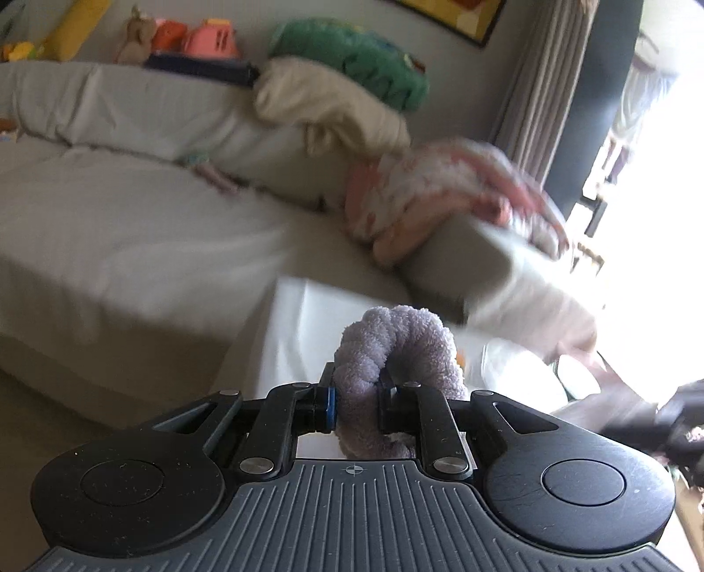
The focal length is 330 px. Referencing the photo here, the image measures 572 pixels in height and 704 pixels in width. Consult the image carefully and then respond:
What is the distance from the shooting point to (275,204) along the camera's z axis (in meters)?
0.787

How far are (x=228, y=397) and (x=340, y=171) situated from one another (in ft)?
2.864

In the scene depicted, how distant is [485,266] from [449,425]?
16.46 inches

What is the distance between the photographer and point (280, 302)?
342mm

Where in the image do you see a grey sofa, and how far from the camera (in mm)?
[131,211], 492 mm

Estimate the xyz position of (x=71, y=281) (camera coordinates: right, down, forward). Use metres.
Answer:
(-0.385, -0.013, 0.328)

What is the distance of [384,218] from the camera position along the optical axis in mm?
705

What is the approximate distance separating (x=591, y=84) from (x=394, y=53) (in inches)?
26.69

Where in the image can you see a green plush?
[356,57]

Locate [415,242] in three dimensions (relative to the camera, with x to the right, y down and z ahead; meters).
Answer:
(0.128, -0.100, 0.665)

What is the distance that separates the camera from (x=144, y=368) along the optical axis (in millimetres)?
390

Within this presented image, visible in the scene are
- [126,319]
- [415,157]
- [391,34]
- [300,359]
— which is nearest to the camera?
[300,359]

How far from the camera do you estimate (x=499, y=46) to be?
908 millimetres

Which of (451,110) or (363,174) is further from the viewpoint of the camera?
(451,110)

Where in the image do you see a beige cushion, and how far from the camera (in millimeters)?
[325, 105], 753 millimeters

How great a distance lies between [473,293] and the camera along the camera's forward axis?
1.319 ft

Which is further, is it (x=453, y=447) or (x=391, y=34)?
(x=391, y=34)

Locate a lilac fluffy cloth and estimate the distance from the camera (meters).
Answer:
[391,347], 0.127 meters

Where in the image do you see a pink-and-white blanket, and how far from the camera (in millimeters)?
[440,193], 644 millimeters

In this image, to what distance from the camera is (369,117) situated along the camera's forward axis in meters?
0.791

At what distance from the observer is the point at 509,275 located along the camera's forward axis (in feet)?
1.316

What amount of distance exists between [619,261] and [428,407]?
9.423 feet
